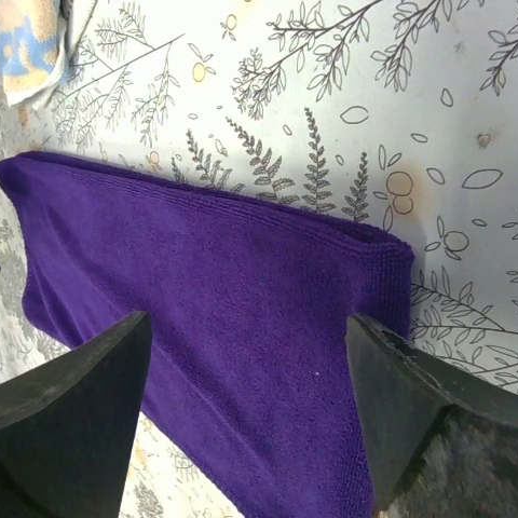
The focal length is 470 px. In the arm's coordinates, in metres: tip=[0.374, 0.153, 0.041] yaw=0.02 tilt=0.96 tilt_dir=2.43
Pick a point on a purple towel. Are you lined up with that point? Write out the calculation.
Purple towel: pixel (250, 272)
Going straight down, the gripper lands at: (319, 291)
Gap right in the image ≈ -0.037 m
Gap up in the image ≈ -0.001 m
Image right, in the arm's axes = (cos(yaw), sin(yaw)) = (cos(0.02), sin(0.02)) = (1.000, 0.020)
Image up, in the arm's axes = (-sin(yaw), cos(yaw)) = (-0.020, 1.000)
Move = gap right × image right + gap up × image up = -0.037 × (1.000, 0.020) + (-0.001) × (-0.020, 1.000) = (-0.037, -0.002) m
New position = tip + move = (0.374, 0.153) + (-0.037, -0.002) = (0.337, 0.151) m
Length of the move = √((-0.037)² + (-0.002)²) = 0.037 m
Lined up (within 0.02 m)? 0.037 ≥ 0.02, so no
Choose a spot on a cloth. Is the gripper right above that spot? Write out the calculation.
Cloth: pixel (2, 35)
Going straight down, the gripper lands at: (319, 291)
Gap right in the image ≈ -0.292 m
Gap up in the image ≈ 0.119 m
Image right, in the arm's axes = (cos(yaw), sin(yaw)) = (cos(0.02), sin(0.02)) = (1.000, 0.020)
Image up, in the arm's axes = (-sin(yaw), cos(yaw)) = (-0.020, 1.000)
Move = gap right × image right + gap up × image up = -0.292 × (1.000, 0.020) + 0.119 × (-0.020, 1.000) = (-0.294, 0.113) m
New position = tip + move = (0.374, 0.153) + (-0.294, 0.113) = (0.080, 0.266) m
Length of the move = √((-0.294)² + 0.113²) = 0.315 m
Lined up (within 0.02 m)? 0.315 ≥ 0.02, so no
